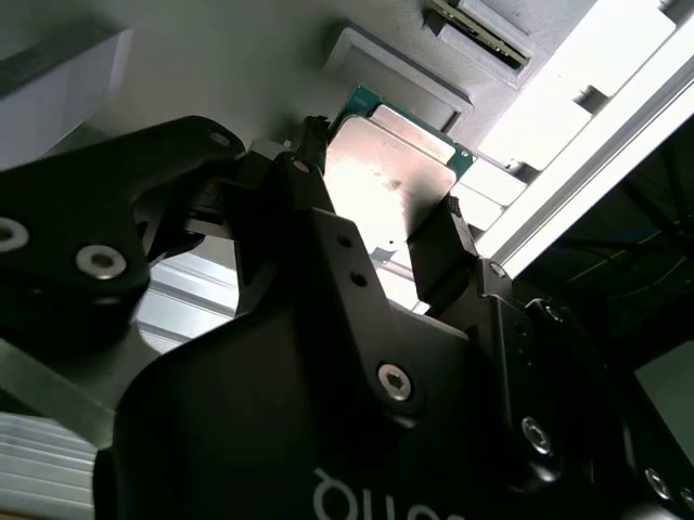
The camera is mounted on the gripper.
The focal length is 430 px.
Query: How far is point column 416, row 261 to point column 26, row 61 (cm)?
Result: 13.2 cm.
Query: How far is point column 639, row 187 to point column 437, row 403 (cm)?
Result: 127.5 cm.
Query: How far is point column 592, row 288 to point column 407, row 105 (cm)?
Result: 141.4 cm.
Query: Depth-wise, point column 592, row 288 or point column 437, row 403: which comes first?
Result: Point column 437, row 403.
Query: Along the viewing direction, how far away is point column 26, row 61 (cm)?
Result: 11.7 cm.
